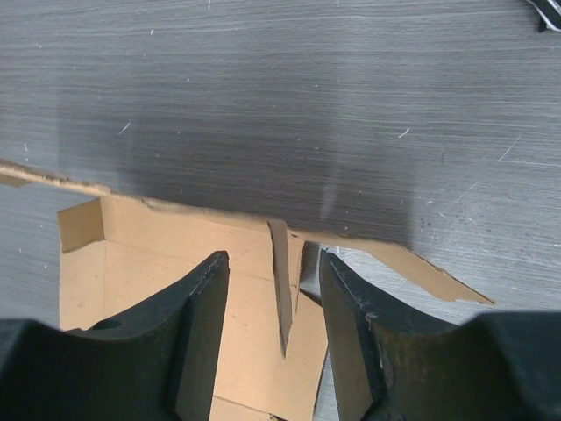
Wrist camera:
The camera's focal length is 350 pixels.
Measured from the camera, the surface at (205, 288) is ten centimetres away.
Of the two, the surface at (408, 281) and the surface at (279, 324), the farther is the surface at (279, 324).
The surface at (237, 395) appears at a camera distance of forty-five centimetres.
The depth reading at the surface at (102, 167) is forty-seven centimetres.
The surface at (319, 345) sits forty centimetres from the camera.
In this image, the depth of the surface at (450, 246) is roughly thirty-four centimetres.
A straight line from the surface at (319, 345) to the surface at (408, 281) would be thirteen centimetres long.
